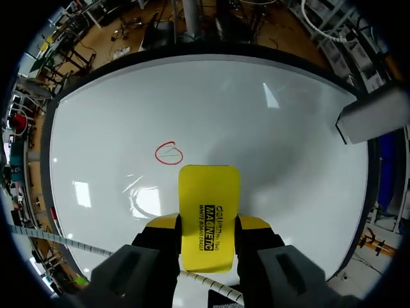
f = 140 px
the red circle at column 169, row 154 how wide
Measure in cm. 3.1
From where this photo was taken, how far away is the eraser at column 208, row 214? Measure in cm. 9.2
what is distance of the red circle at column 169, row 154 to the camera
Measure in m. 0.170
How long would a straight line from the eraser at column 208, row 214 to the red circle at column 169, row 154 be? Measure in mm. 103
